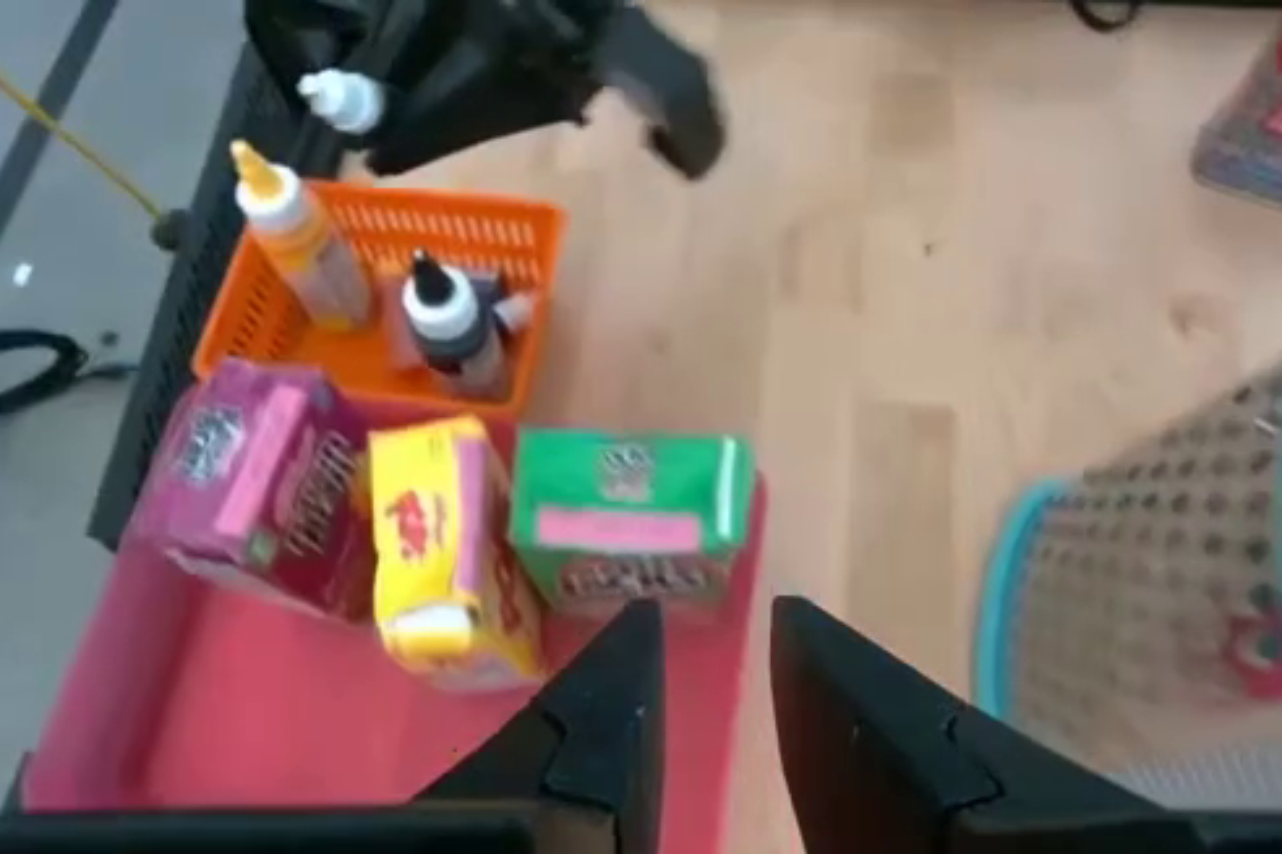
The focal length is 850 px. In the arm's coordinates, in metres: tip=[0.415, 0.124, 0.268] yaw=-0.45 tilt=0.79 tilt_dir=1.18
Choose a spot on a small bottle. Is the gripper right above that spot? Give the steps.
Small bottle: pixel (306, 252)
Where the gripper would land: (694, 796)
Gap right in the image ≈ -0.166 m
Gap up in the image ≈ 0.222 m
Image right, in the arm's axes = (cos(yaw), sin(yaw)) = (cos(-0.45), sin(-0.45)) = (0.900, -0.435)
Image up, in the arm's axes = (-sin(yaw), cos(yaw)) = (0.435, 0.900)
Move = gap right × image right + gap up × image up = -0.166 × (0.900, -0.435) + 0.222 × (0.435, 0.900) = (-0.053, 0.272) m
Target = tip + move = (0.415, 0.124) + (-0.053, 0.272) = (0.362, 0.396) m
Distance to move = √((-0.053)² + 0.272²) = 0.277 m
Lined up (within 0.02 m)? 0.277 ≥ 0.02, so no
